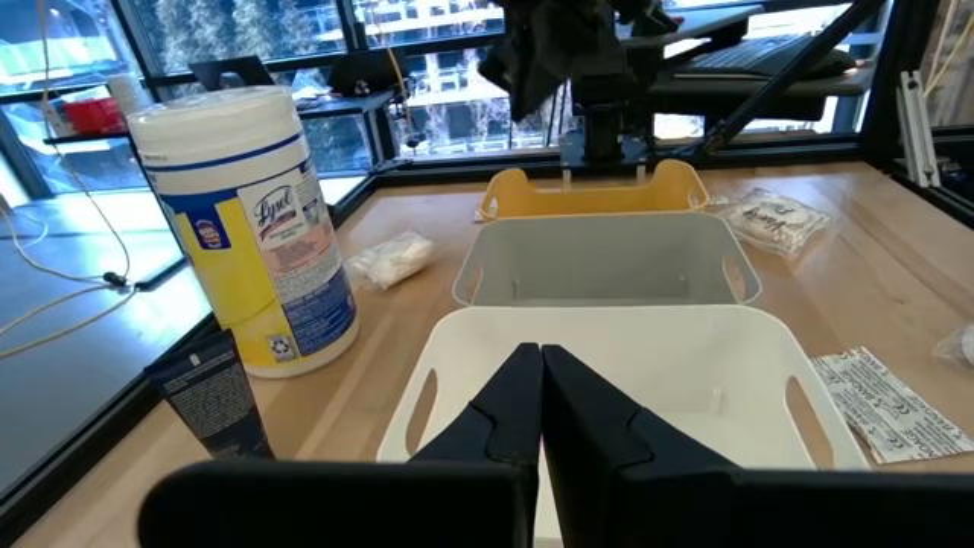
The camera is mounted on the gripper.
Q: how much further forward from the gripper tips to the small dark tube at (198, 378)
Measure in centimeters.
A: 14.3 cm
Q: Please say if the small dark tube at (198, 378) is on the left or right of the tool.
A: left
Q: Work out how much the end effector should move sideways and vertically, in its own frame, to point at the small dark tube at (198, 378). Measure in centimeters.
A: left: 17.6 cm, then down: 9.1 cm
